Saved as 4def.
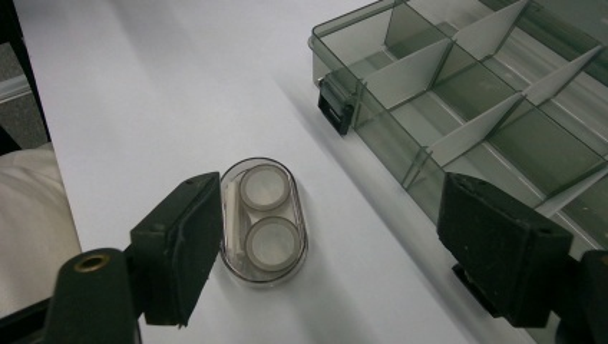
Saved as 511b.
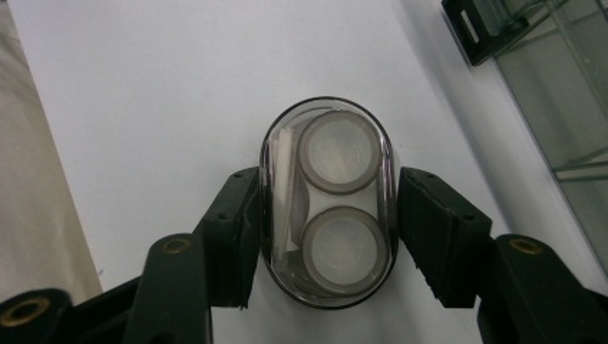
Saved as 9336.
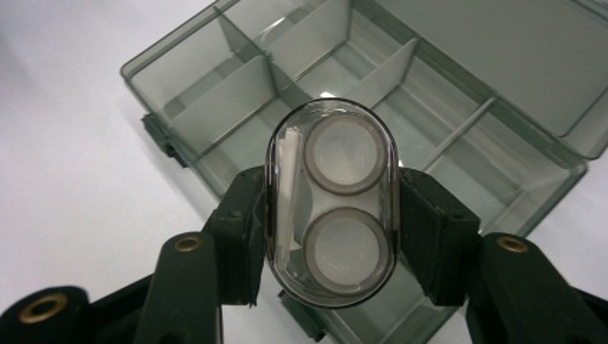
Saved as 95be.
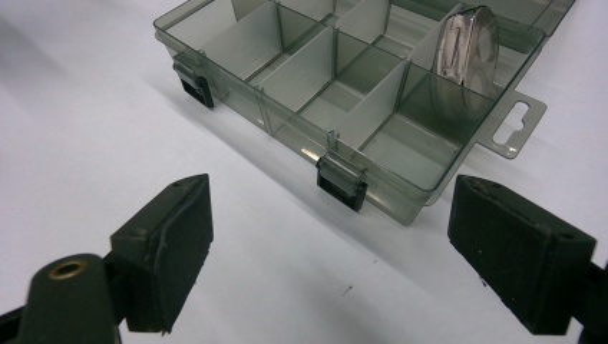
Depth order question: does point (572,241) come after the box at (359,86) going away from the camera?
No
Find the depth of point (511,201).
Approx. 7.5 cm
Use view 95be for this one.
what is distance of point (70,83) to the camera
Approx. 23.5 cm
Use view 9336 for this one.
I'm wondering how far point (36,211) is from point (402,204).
Approx. 21.8 cm
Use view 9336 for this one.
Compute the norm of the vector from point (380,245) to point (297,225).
Approx. 2.2 cm
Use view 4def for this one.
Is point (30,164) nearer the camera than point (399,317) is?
No
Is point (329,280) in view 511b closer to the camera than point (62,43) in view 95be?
Yes
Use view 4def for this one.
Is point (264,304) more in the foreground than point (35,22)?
Yes
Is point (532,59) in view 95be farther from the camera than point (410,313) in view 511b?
Yes
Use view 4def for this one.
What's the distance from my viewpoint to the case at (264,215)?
Approx. 15.6 cm
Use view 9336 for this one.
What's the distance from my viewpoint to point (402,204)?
Approx. 8.3 cm
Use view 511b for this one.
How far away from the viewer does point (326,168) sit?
Approx. 8.3 cm
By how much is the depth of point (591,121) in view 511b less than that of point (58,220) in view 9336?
10.2 cm
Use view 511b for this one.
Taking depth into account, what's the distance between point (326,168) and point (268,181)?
Approx. 1.7 cm
